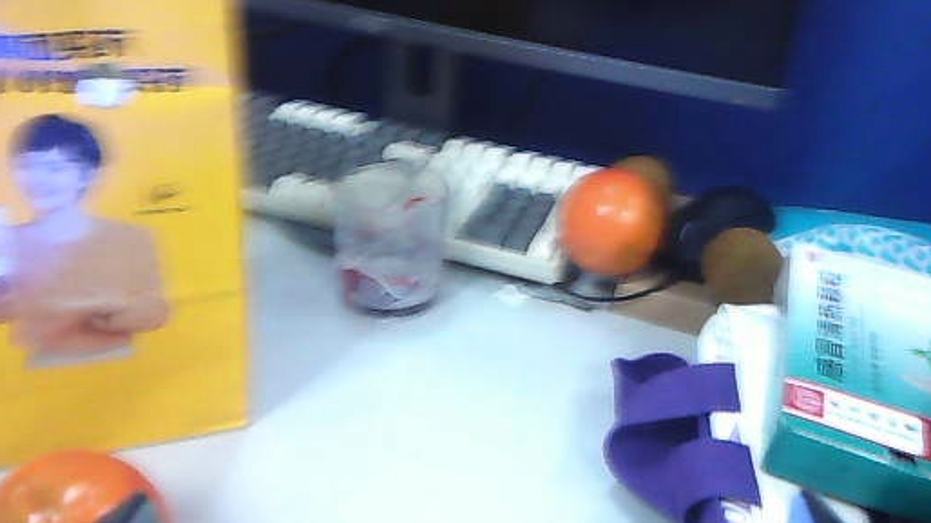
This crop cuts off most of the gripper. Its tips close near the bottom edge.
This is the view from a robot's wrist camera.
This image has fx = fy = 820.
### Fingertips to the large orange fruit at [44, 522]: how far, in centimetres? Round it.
30 centimetres

